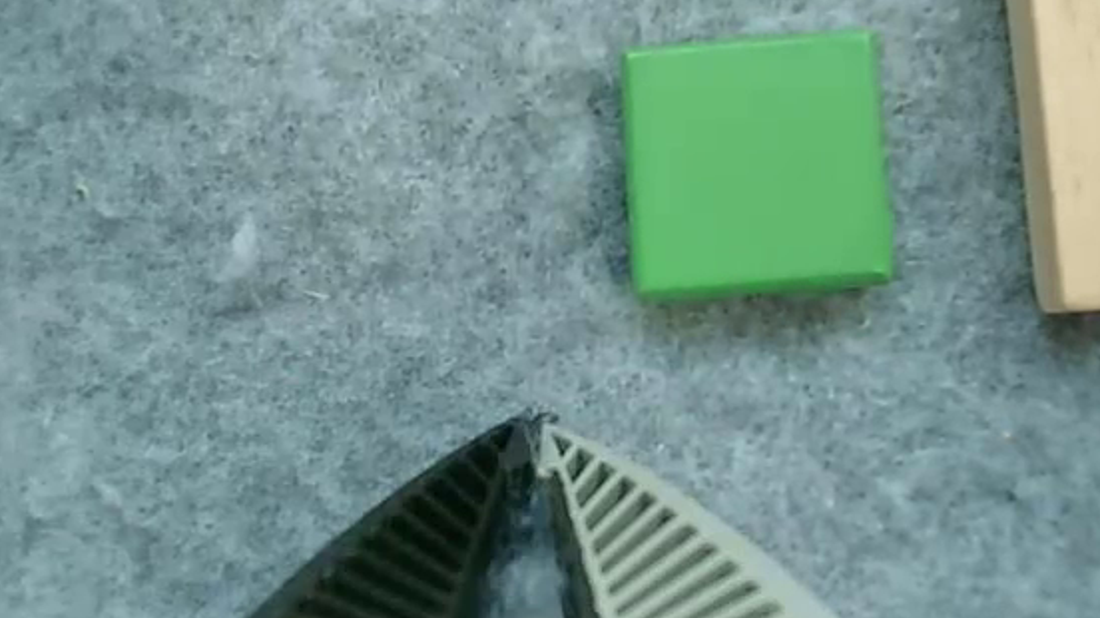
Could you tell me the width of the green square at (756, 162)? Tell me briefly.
To grasp the green square at (756, 162), the gripper must open about 3.5 centimetres.
